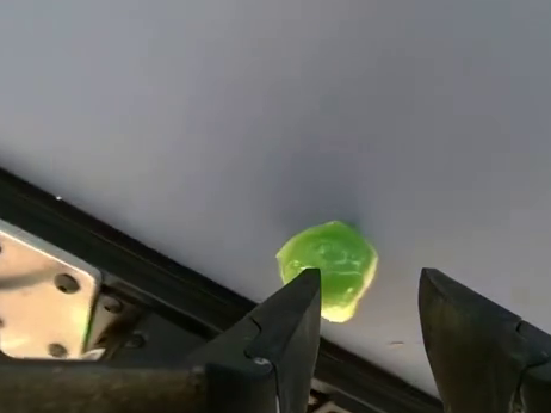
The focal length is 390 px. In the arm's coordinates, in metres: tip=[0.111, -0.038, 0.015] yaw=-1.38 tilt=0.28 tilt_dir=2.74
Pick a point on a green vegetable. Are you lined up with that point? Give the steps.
Green vegetable: at (328, 248)
Spot straight below the gripper: (365, 237)
Gap right in the picture ≈ -0.012 m
Gap up in the picture ≈ -0.002 m
Picture right, in the arm's axes = (cos(yaw), sin(yaw)) = (cos(-1.38), sin(-1.38)) = (0.190, -0.982)
Picture up, in the arm's axes = (-sin(yaw), cos(yaw)) = (0.982, 0.190)
Move = gap right × picture right + gap up × picture up = -0.012 × (0.190, -0.982) + (-0.002) × (0.982, 0.190) = (-0.004, 0.011) m
New position = tip + move = (0.111, -0.038) + (-0.004, 0.011) = (0.107, -0.027) m
Length of the move = √((-0.004)² + 0.011²) = 0.012 m
Lined up (within 0.02 m)? 0.012 < 0.02, so yes
